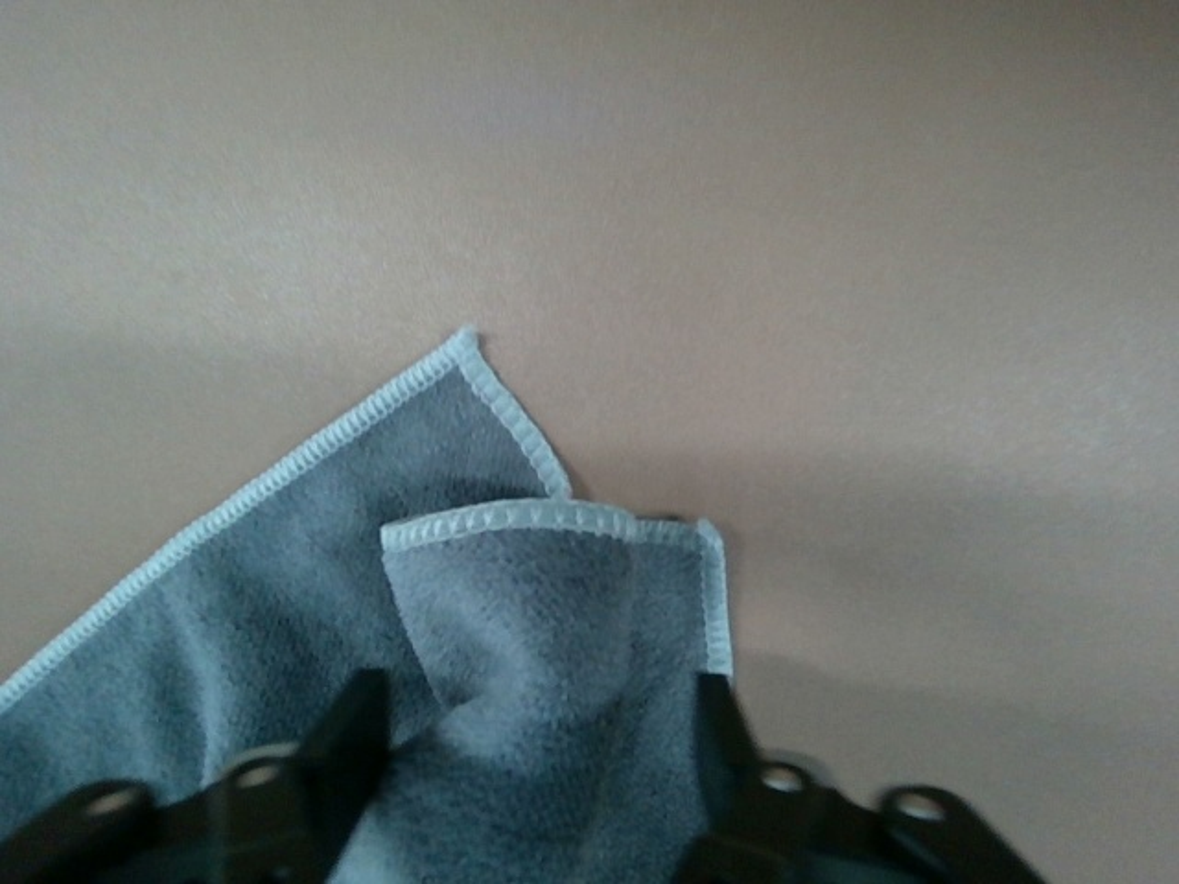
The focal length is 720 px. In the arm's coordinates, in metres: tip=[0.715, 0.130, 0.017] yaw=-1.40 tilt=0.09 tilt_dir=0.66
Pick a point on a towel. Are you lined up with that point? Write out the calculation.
Towel: pixel (535, 645)
Going straight down, the gripper lands at: (547, 704)
Offset right in the image ≈ 0.001 m
Offset up in the image ≈ 0.024 m
Image right, in the arm's axes = (cos(yaw), sin(yaw)) = (cos(-1.40), sin(-1.40)) = (0.170, -0.985)
Image up, in the arm's axes = (-sin(yaw), cos(yaw)) = (0.985, 0.170)
Move = offset right * image right + offset up * image up = 0.001 * (0.170, -0.985) + 0.024 * (0.985, 0.170) = (0.024, 0.003) m
New position = tip + move = (0.715, 0.130) + (0.024, 0.003) = (0.739, 0.133) m
Length of the move = sqrt(0.024^2 + 0.003^2) = 0.024 m
Lined up (within 0.02 m)? 0.024 >= 0.02, so no
